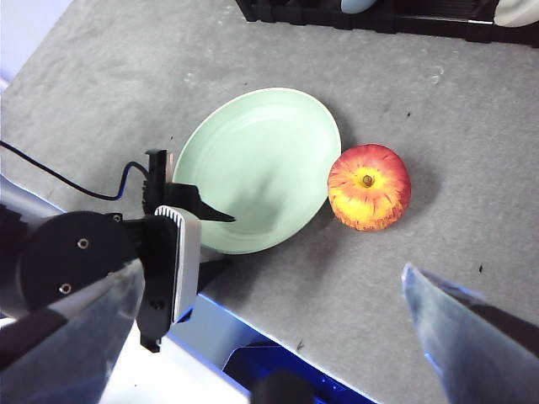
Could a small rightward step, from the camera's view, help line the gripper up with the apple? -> yes
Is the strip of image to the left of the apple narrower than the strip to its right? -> no
